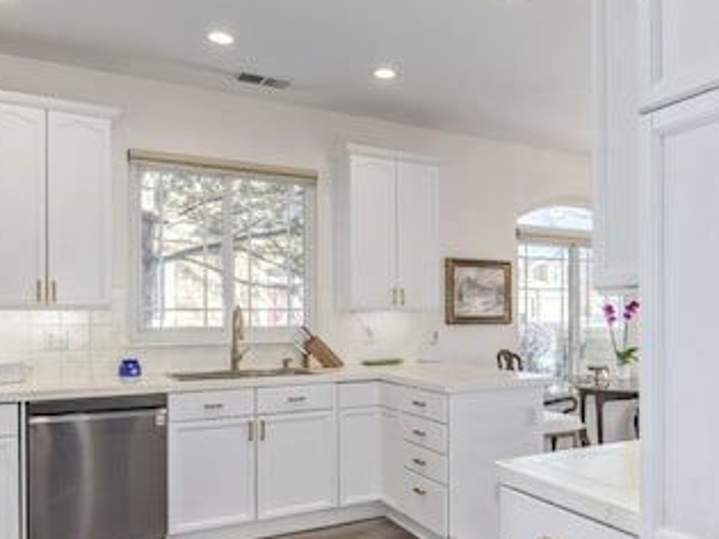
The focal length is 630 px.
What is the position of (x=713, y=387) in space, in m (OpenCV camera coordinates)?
(0.61, 0.20, 1.00)

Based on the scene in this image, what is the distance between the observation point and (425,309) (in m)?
4.62

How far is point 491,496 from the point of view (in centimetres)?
332

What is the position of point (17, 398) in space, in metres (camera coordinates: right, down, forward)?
(-1.61, 0.64, 3.21)

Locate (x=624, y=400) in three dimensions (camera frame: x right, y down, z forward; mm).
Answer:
(2078, 1027, 4591)

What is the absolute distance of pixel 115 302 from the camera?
408 cm

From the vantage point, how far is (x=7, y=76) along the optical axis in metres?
3.94

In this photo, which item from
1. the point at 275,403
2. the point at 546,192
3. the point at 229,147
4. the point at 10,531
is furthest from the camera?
the point at 546,192

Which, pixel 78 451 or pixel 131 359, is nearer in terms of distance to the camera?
pixel 78 451

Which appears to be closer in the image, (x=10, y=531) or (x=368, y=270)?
(x=10, y=531)

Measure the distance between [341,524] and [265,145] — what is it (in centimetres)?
259

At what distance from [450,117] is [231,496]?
10.1ft

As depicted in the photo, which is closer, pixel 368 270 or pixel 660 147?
pixel 660 147

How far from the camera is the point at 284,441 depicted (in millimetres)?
3732

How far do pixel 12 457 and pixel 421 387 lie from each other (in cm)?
205

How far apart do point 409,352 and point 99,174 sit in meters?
2.44

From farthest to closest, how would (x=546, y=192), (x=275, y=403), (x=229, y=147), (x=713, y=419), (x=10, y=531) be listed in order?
(x=546, y=192), (x=229, y=147), (x=275, y=403), (x=10, y=531), (x=713, y=419)

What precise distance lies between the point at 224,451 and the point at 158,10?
7.52 ft

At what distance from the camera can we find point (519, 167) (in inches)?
217

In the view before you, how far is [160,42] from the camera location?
3.68m

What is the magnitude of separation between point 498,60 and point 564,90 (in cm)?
67

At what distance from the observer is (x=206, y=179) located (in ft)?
14.5

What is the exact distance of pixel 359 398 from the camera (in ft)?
13.0
